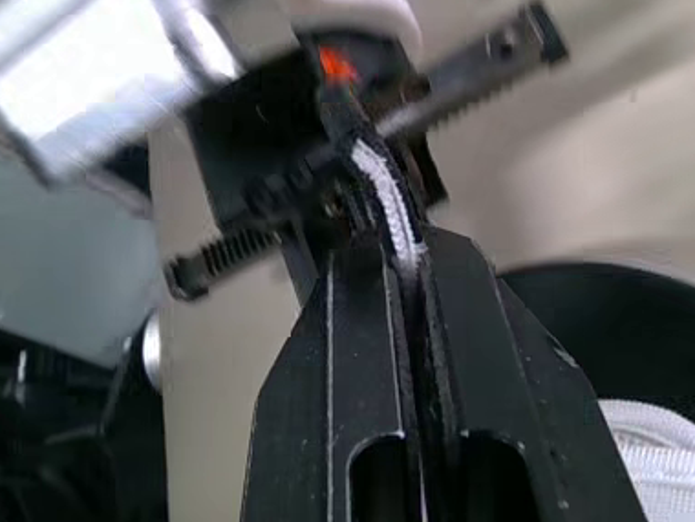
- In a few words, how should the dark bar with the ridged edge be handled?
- Gently, without bending it
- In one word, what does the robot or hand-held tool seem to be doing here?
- Grasping
- Which is closer to the camera if you compare the spot at x=26, y=455 and the spot at x=609, y=169?
- It looks like the spot at x=609, y=169 is nearer.
- How far off is the spot at x=620, y=262 from whoever took this picture in cm?
- Estimated at 17.8 cm.
- Is the spot at x=582, y=449 located more distant from the camera compared to the spot near x=392, y=200?
- Nope.
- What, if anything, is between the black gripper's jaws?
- A narrow dark strip with a white, braided-looking section appears to be between the jaws.
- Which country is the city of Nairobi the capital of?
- Nairobi is the capital of Kenya.
- Depth check: which is nearer the camera, the spot at x=288, y=424 or the spot at x=536, y=215?
- The spot at x=288, y=424 is closer to the camera.
